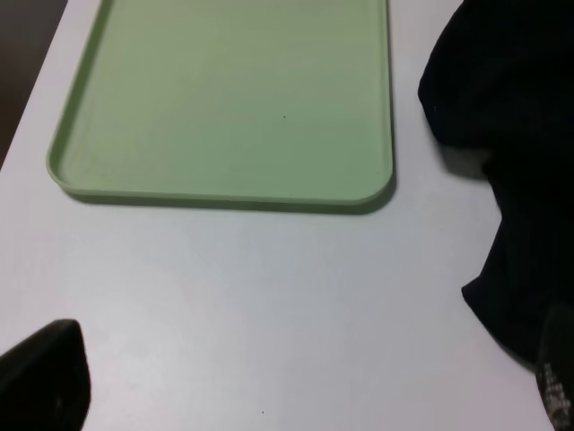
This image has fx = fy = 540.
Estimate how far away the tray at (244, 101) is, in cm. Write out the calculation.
Actual size ≈ 26.7 cm
Edge pixels: (67, 102), (389, 102)
Size in pixels = 389 − 67 = 322 px
Depth = focal length × actual size / size in pixels = 540 × 26.7 / 322 = 44.8 cm
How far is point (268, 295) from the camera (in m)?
0.374
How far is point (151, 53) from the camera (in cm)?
49.5
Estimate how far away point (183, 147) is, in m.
0.440
